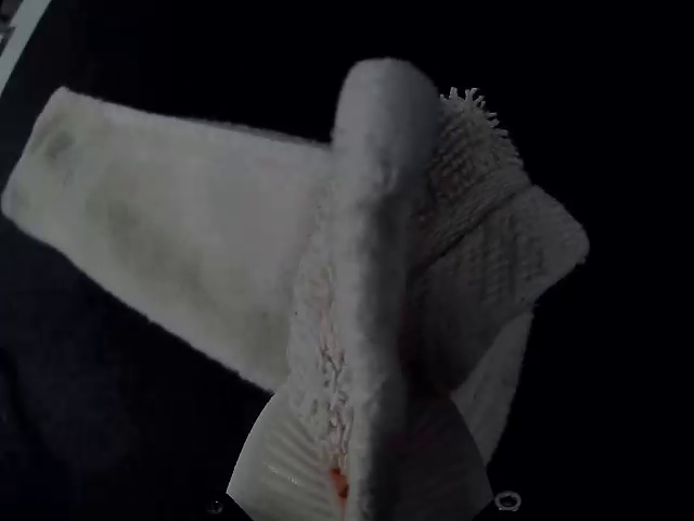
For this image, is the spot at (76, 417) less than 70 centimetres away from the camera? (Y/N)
Y

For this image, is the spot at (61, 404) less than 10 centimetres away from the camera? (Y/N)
N

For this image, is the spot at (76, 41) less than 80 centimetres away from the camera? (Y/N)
Y

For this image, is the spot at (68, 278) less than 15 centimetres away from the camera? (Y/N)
N

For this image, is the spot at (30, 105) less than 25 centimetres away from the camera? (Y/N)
N

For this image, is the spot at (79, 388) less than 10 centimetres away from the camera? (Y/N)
N

